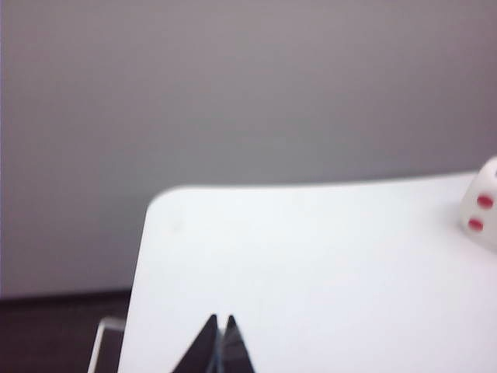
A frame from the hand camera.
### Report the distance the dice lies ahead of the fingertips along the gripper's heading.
Roughly 26.8 cm ahead of the tips.

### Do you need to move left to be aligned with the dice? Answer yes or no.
No.

